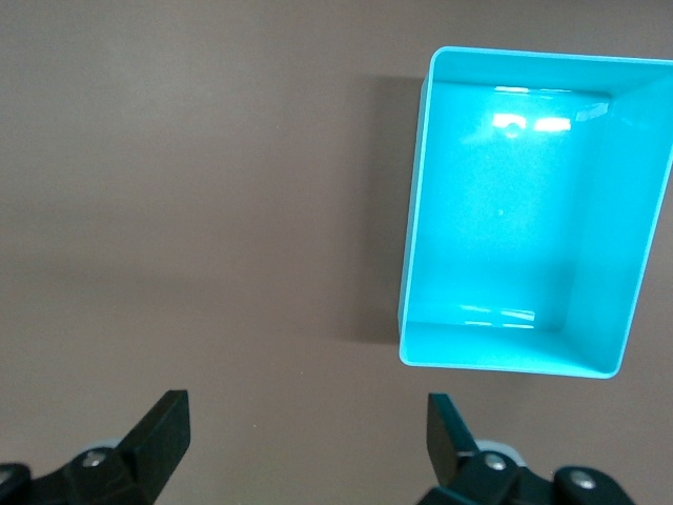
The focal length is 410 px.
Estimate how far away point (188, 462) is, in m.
0.60
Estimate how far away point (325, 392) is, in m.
0.56
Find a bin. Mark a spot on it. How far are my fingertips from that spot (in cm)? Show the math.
Where the fingertips would meet: at (312, 402), depth ≈ 16.4 cm
Bin: at (415, 209), depth ≈ 41.0 cm
Ahead = object depth - fingertip depth = 41.0 - 16.4 = 24.6 cm
Right of the fingertips ≈ 8.8 cm
Down from the fingertips ≈ -10.4 cm
Straight-line distance = √(ahead² + right² + down²) = √(24.6² + 8.8² + (-10.4)²) = 28.1 cm
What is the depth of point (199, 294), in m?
0.54
